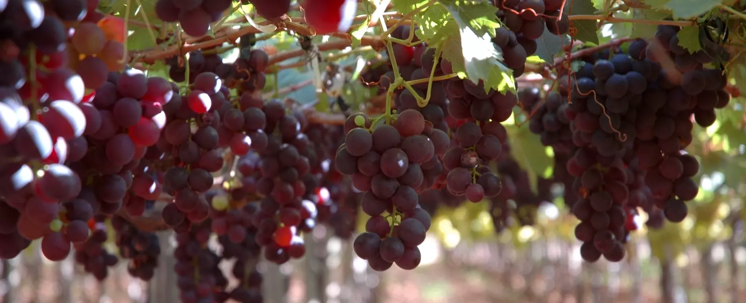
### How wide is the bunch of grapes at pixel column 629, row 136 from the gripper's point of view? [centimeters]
15.7 cm

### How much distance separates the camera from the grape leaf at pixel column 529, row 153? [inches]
43.3 in

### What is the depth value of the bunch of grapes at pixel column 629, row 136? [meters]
0.811 m

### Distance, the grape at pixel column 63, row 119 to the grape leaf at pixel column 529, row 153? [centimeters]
68.6 cm

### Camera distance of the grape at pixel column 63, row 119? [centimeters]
51.8 cm

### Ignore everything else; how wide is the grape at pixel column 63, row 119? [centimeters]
2.1 cm

